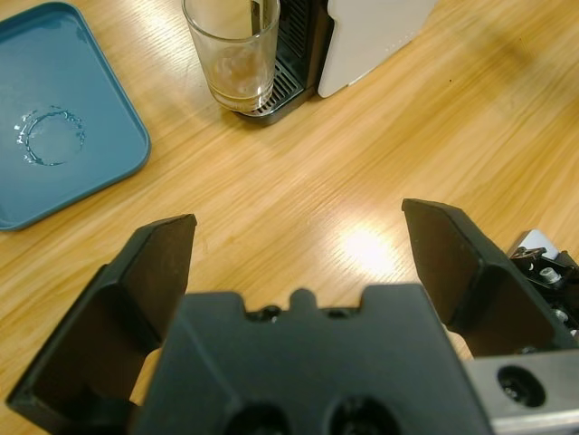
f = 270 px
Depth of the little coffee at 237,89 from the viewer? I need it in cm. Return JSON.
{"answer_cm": 23.9}

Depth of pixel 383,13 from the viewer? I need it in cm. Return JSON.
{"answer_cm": 24.3}

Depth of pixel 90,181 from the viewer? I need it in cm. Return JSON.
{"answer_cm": 25.8}

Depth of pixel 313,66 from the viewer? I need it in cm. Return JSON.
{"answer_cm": 25.9}

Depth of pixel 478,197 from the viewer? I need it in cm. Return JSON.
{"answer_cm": 31.6}

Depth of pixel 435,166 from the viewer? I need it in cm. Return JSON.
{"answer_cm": 31.7}

